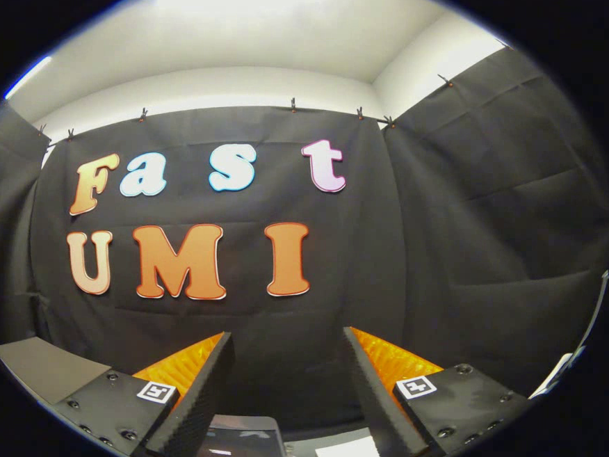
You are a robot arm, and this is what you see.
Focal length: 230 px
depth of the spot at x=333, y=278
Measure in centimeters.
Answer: 88.0 cm
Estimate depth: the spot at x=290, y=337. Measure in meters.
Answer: 0.786 m
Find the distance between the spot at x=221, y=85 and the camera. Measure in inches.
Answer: 72.9 in
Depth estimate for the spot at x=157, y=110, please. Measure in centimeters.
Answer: 96.1 cm
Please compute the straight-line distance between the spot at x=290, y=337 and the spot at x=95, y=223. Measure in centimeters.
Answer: 102.2 cm
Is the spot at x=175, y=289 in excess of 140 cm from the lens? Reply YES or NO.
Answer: NO
